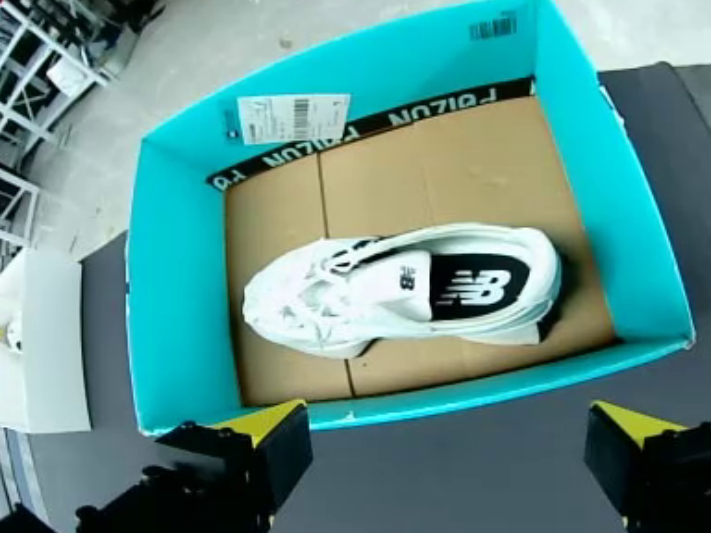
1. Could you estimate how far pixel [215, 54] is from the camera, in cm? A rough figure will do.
193 centimetres.
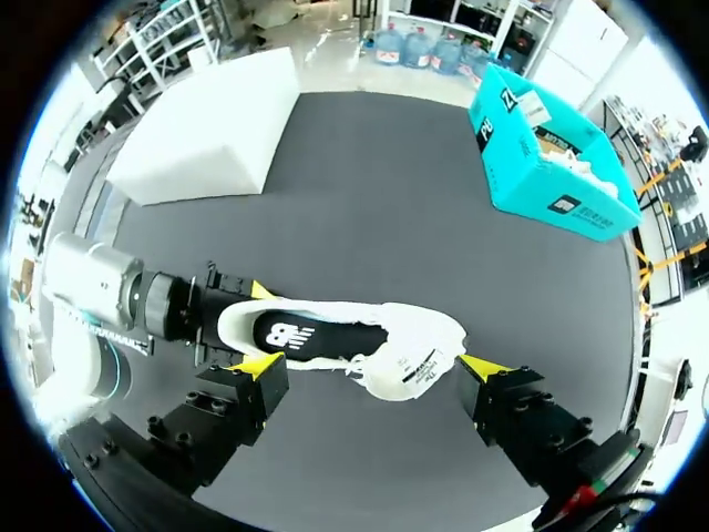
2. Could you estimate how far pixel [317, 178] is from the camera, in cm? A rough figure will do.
36 centimetres.
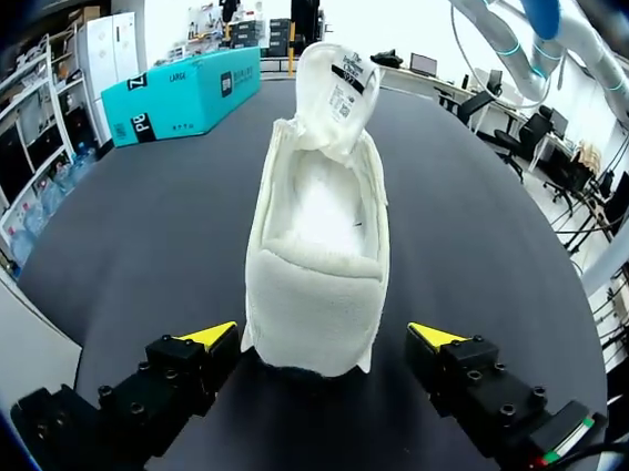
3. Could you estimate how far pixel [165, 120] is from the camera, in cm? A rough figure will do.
36 centimetres.
